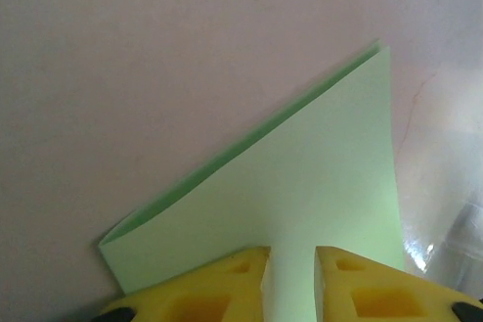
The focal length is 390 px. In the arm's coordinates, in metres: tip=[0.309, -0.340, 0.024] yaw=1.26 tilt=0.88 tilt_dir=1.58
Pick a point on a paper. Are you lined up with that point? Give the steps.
Paper: at (304, 172)
Where the gripper would land if it went straight down: (264, 253)
Error right in the picture: about 0.015 m
Error up in the picture: about 0.018 m
Picture right, in the arm's axes = (cos(yaw), sin(yaw)) = (cos(1.26), sin(1.26)) = (0.306, 0.952)
Picture up, in the arm's axes = (-sin(yaw), cos(yaw)) = (-0.952, 0.306)
Move = error right * picture right + error up * picture up = 0.015 * (0.306, 0.952) + 0.018 * (-0.952, 0.306) = (-0.013, 0.020) m
New position = tip + move = (0.309, -0.340) + (-0.013, 0.020) = (0.296, -0.320) m
Distance to move = sqrt((-0.013)^2 + 0.020^2) = 0.024 m
Lined up (within 0.02 m)? 0.024 >= 0.02, so no
